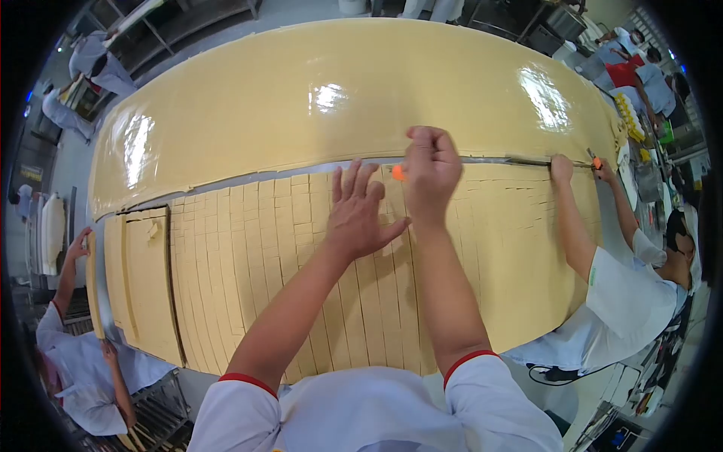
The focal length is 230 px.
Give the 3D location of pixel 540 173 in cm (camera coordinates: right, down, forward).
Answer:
(49.8, -15.2, 50.4)

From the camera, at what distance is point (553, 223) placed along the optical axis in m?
0.492

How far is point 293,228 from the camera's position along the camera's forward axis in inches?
18.35

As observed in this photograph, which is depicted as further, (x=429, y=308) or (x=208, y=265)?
(x=208, y=265)

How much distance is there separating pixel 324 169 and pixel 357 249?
0.202 metres

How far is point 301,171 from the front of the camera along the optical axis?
1.588ft

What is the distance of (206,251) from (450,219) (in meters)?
0.566

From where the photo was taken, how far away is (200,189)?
486 millimetres

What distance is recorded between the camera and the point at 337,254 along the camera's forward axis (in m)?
0.362

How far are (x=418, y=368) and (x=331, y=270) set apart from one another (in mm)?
326

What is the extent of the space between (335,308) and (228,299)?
0.814 ft

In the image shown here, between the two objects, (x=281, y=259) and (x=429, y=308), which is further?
(x=281, y=259)

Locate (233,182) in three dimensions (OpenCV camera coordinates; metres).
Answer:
(-0.303, -0.107, 0.481)

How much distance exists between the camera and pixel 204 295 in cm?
44.9

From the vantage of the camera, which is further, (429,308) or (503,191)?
(503,191)

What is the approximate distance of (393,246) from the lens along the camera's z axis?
471 mm

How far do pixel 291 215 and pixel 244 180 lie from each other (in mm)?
150

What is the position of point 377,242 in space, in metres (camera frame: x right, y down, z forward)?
(0.024, 0.026, 0.400)

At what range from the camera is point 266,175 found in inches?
19.16

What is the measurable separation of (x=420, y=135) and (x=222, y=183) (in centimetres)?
46.4

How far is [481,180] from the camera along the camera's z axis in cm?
49.6
